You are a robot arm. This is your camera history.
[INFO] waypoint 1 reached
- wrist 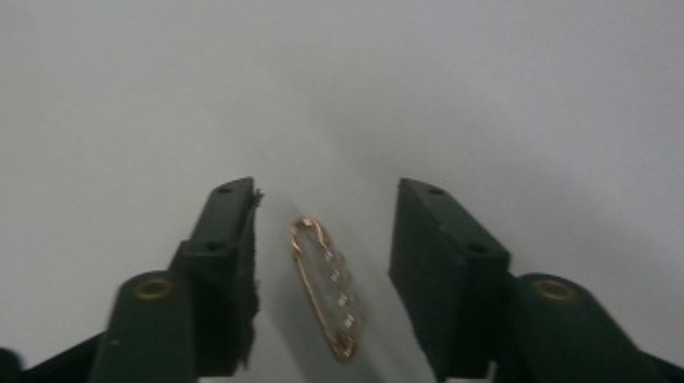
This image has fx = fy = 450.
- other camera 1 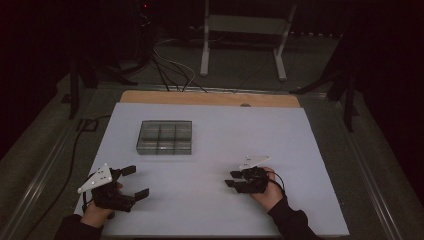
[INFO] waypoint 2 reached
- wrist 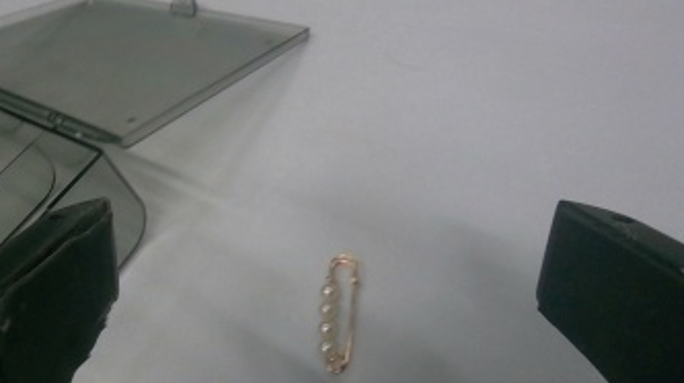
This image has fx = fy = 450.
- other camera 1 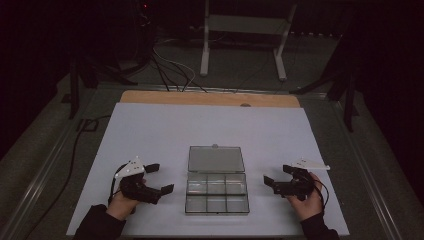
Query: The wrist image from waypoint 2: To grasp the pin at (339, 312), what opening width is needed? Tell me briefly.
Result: Probably around 12 millimeters.
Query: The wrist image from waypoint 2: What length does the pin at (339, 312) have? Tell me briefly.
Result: Around 38 millimeters, longest side.
